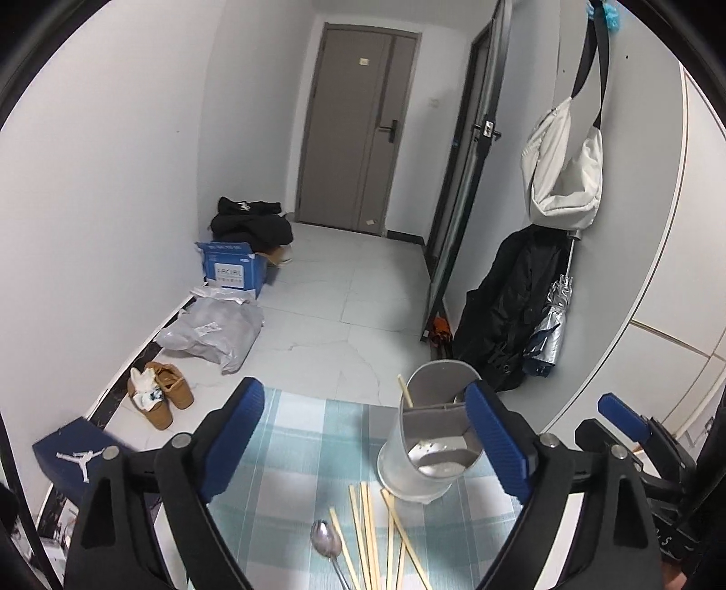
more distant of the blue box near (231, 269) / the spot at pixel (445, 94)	The spot at pixel (445, 94).
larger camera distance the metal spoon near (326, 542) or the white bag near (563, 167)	The white bag.
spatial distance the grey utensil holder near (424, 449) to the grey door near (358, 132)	2439 mm.
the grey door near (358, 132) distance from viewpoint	2053 mm.
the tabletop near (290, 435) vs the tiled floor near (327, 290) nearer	The tabletop.
